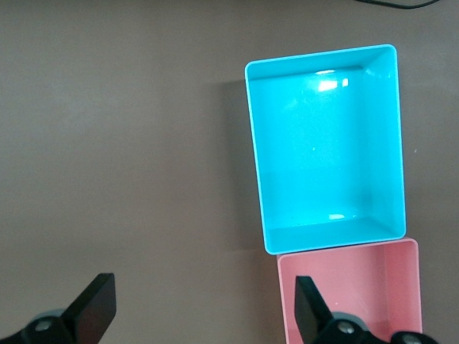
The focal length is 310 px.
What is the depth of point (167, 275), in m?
0.62
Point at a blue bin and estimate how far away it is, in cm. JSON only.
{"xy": [325, 109], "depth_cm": 58.0}
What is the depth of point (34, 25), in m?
0.56
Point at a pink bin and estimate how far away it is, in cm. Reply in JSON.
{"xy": [369, 280], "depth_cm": 61.9}
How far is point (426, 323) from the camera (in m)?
0.64
